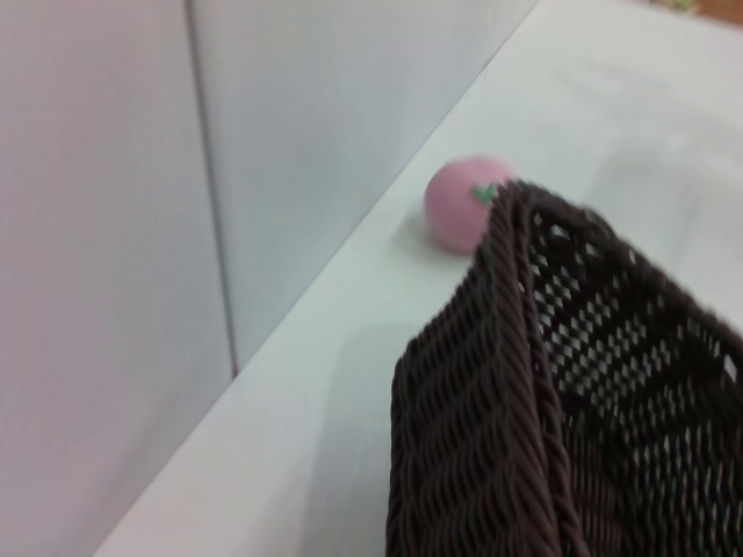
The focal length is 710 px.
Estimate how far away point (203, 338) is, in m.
0.365
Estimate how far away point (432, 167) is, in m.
0.560
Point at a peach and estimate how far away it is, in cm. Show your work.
Pixel: (462, 203)
Endpoints: (437, 242), (483, 156)
Size in pixels = sqrt((483 - 437)^2 + (242 - 156)^2) = 98 px
Real size ≈ 6.5 cm
Depth = focal length * real size / size in pixels = 710 * 6.5 / 98 = 47.1 cm
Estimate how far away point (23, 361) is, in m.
0.255
